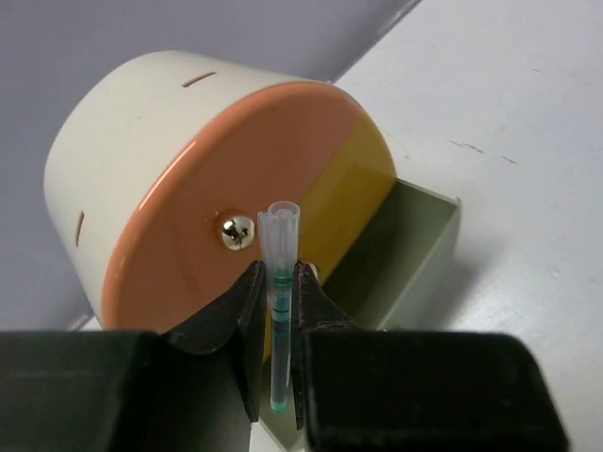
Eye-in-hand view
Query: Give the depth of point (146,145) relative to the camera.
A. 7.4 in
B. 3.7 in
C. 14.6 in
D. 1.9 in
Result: A. 7.4 in
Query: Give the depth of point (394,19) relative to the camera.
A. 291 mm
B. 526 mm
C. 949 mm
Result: B. 526 mm
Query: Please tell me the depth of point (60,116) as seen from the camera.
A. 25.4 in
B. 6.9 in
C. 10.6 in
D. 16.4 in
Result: D. 16.4 in
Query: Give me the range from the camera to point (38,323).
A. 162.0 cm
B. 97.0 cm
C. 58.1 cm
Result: C. 58.1 cm
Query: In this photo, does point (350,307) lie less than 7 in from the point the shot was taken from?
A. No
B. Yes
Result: A. No
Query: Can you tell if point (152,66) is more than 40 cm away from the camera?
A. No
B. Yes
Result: A. No
